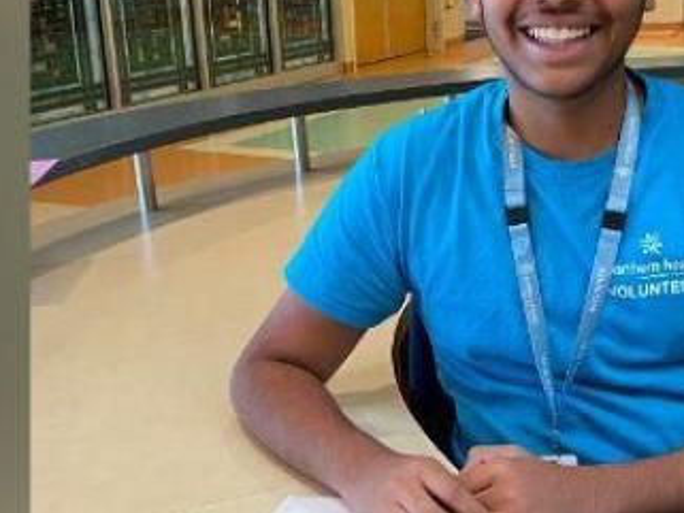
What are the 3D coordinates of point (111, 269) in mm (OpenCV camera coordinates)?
(-363, 22, 1910)

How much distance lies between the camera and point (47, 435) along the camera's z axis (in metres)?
1.26

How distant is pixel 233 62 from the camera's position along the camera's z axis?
28.6 ft

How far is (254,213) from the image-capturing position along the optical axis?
229cm

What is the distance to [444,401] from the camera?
153cm

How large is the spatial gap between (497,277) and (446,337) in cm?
10

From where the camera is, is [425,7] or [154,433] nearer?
[154,433]

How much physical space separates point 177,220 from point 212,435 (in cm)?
104

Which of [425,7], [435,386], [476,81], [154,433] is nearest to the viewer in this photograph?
[154,433]

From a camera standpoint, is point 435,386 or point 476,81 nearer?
point 435,386

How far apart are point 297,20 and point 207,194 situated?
23.3ft

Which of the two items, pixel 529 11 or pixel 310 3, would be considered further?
pixel 310 3

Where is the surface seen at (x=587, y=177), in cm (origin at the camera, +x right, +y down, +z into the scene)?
(28, -9, 131)

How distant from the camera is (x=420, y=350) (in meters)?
1.53

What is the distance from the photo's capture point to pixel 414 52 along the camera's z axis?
10.9 metres

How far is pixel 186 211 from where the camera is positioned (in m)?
2.33

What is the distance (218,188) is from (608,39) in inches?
52.1

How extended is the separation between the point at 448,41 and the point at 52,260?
987cm

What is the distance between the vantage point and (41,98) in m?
6.91

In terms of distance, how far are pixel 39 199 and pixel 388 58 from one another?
27.7 ft

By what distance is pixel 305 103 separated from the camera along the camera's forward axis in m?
2.62

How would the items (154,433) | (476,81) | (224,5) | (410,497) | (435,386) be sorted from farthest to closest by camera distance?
(224,5) → (476,81) → (435,386) → (154,433) → (410,497)

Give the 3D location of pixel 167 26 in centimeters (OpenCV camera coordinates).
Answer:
(-114, -151, 801)
